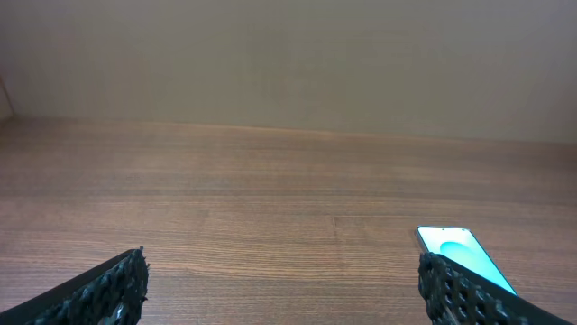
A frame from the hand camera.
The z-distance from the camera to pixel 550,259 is 34.6 cm.
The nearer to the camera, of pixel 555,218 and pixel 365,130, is pixel 555,218.
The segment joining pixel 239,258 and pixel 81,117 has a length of 53.1 cm.
